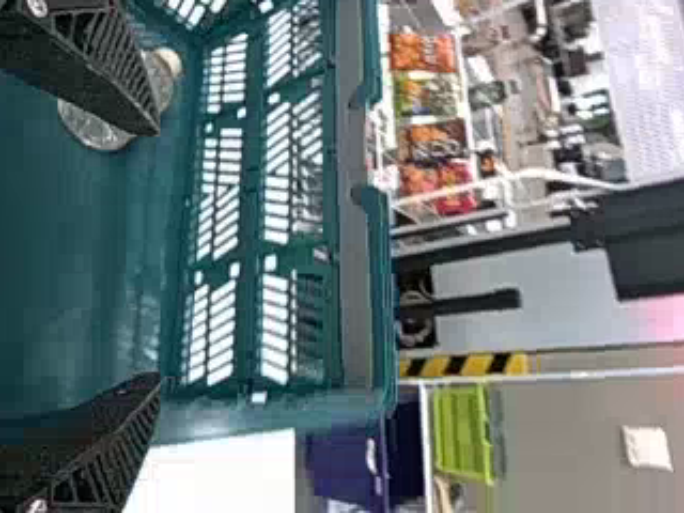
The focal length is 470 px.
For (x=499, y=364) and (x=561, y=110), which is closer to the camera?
(x=499, y=364)

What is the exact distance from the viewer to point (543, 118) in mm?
5864

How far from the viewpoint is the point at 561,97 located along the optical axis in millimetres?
5824

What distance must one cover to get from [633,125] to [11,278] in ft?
4.64

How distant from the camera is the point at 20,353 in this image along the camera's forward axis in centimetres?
36.6

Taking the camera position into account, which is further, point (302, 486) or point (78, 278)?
point (302, 486)

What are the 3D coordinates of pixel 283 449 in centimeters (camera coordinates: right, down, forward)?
(-7.6, 25.2, 60.4)

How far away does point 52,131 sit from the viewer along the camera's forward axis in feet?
1.36

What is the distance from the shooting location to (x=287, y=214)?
42.4 cm

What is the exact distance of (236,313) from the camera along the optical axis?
16.98 inches

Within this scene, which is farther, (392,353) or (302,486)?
(302,486)

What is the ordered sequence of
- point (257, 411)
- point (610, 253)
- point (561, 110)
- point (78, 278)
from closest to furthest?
1. point (257, 411)
2. point (78, 278)
3. point (610, 253)
4. point (561, 110)

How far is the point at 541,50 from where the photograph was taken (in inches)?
233.13

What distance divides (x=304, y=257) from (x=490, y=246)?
102.2 cm

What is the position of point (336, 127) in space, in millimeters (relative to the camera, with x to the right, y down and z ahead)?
(-5, -116, 416)

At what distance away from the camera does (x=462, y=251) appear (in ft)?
4.50

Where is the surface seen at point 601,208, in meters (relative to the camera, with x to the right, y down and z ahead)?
(0.695, -0.129, 1.229)

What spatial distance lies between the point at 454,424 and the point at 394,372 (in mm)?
1515

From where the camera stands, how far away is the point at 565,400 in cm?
180.5

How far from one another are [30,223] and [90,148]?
0.10 meters

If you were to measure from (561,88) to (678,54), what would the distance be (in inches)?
207.37

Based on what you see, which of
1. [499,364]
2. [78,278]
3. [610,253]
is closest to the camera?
[78,278]

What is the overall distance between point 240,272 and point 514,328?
1.78m
